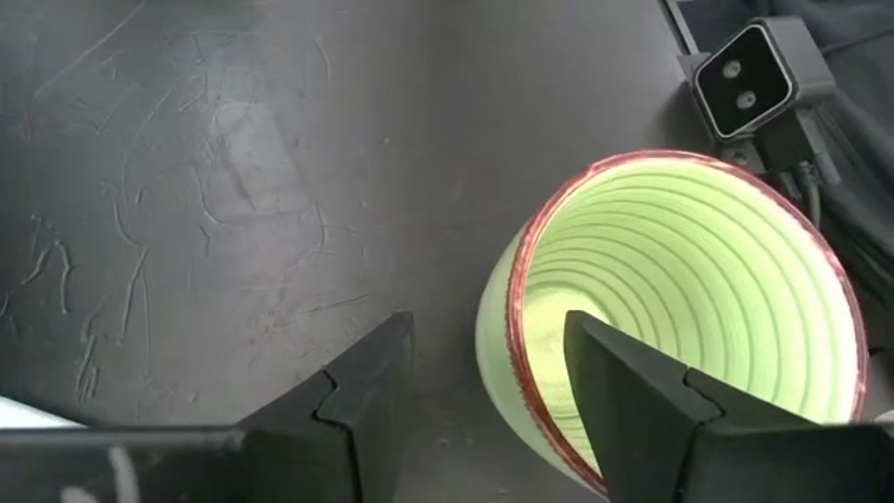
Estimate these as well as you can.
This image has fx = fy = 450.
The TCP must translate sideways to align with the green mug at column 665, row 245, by 2.4 inches to the right.
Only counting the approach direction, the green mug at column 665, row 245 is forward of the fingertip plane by 1.9 inches.
